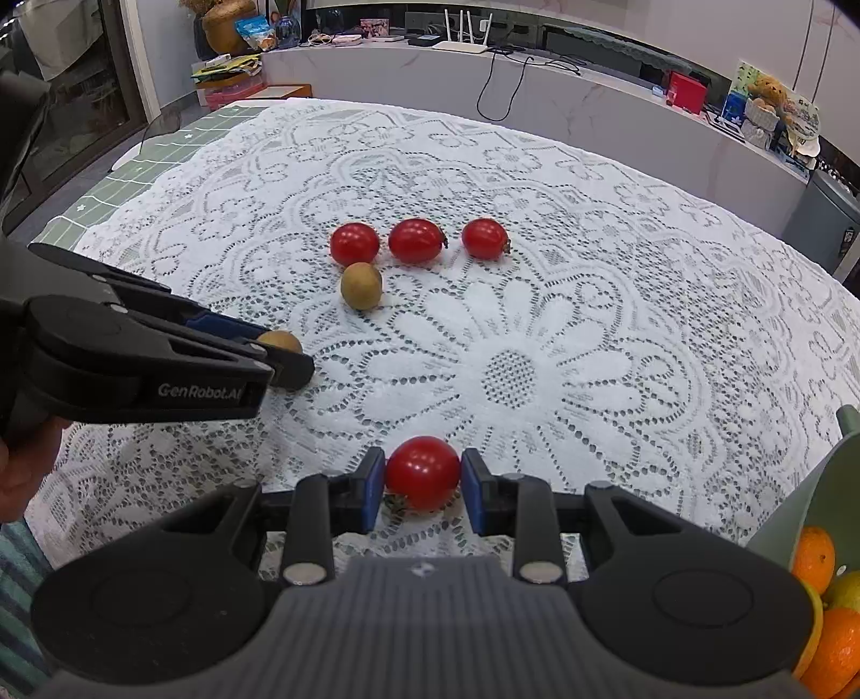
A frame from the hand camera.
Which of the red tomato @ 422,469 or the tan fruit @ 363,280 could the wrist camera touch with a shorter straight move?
the red tomato
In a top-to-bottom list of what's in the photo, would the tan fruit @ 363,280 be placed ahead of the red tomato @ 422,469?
yes
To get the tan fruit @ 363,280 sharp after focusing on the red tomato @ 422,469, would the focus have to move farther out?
yes
